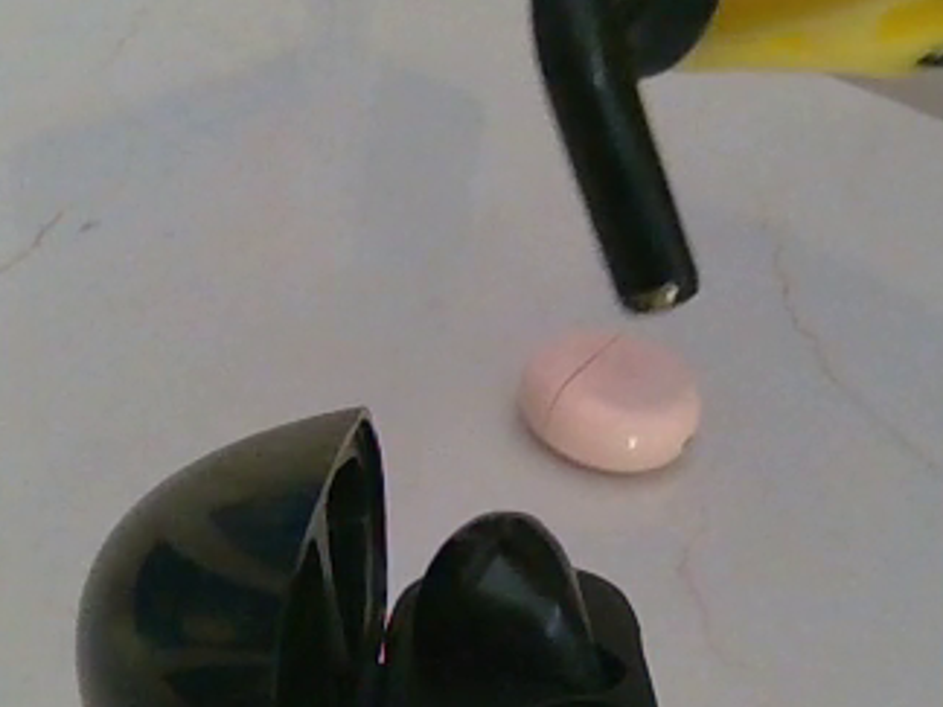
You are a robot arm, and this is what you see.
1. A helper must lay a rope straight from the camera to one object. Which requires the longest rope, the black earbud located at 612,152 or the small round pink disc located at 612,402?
the small round pink disc
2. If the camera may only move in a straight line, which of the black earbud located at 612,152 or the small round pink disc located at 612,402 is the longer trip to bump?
the small round pink disc
